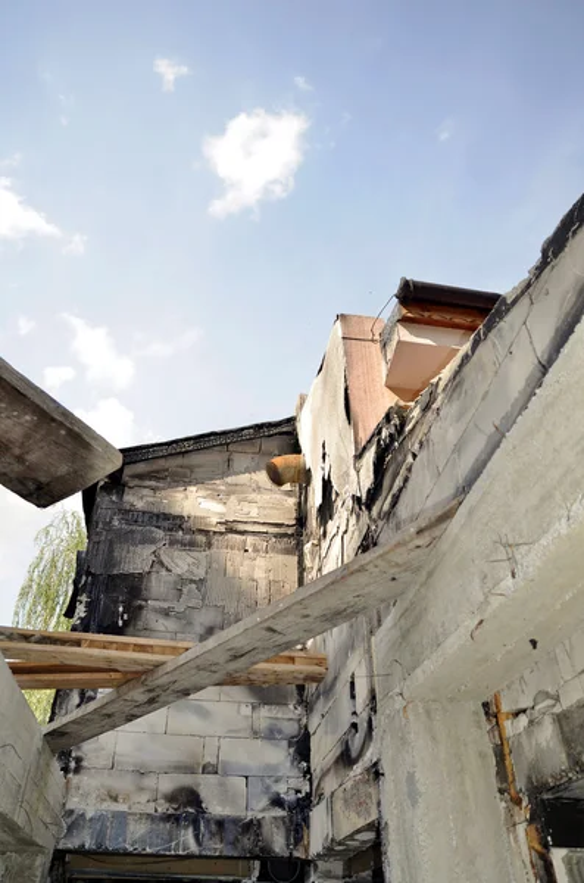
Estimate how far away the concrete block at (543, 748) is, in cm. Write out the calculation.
Opposite edges: (534, 722), (548, 786)
Actual size ≈ 29.2 cm
Size in the image = sqrt((548 - 534)^2 + (786 - 722)^2) = 66 px
Focal length ≈ 610 px
Distance from the camera = focal length * actual size / size in the image = 610 * 29.2 / 66 = 269.9 cm
